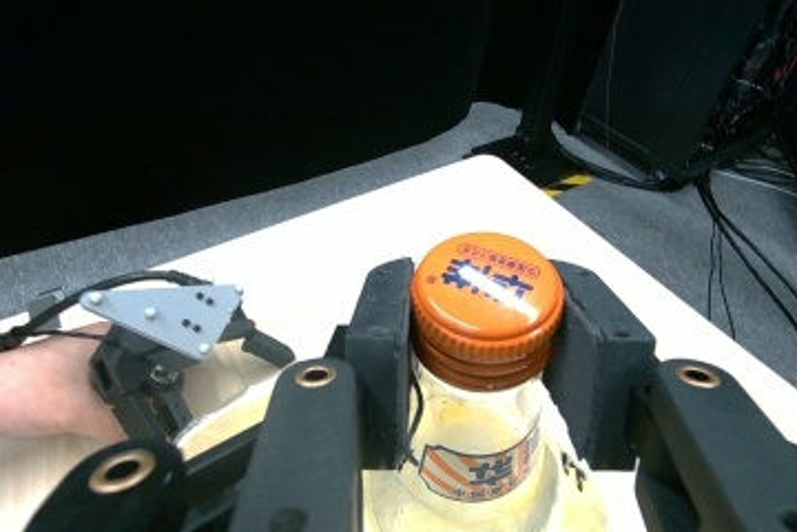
What distance separates the orange-capped bottle from the camera?
a: 0.09 metres
b: 0.18 metres
a
I need the actual distance from the orange-capped bottle at (463,408) to the orange cap at (485,287), not the on-screen one.
a: 0.10 metres
b: 0.02 metres
c: 0.06 metres
d: 0.04 metres
b
